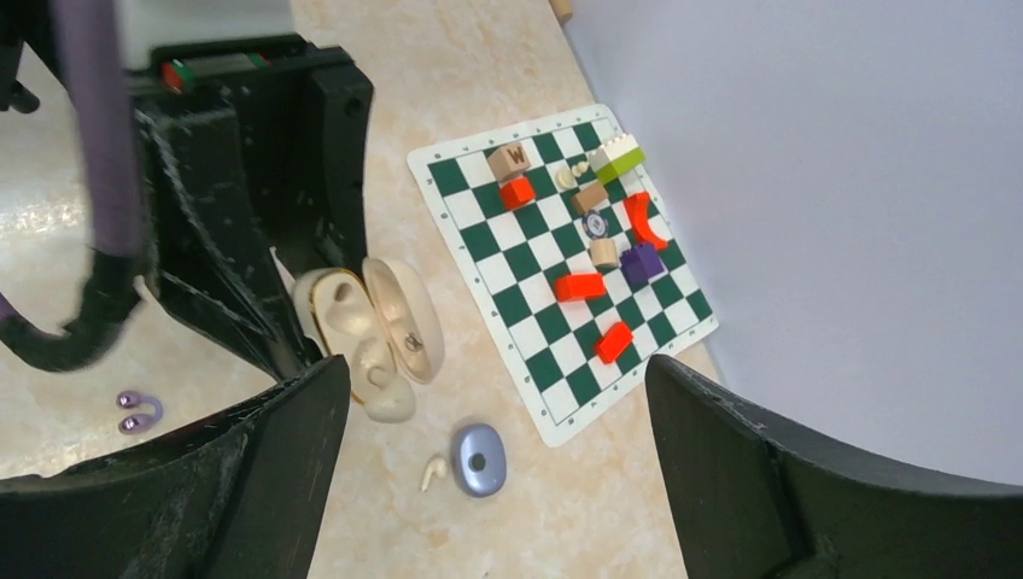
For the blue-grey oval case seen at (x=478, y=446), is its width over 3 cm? Yes.
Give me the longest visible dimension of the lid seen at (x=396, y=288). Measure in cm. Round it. I'd guess 5 cm.
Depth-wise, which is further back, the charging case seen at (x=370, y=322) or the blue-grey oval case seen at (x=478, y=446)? That's the blue-grey oval case.
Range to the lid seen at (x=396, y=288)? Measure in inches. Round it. Around 7 in.
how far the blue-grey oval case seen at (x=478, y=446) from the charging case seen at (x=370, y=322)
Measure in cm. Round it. Just about 29 cm.
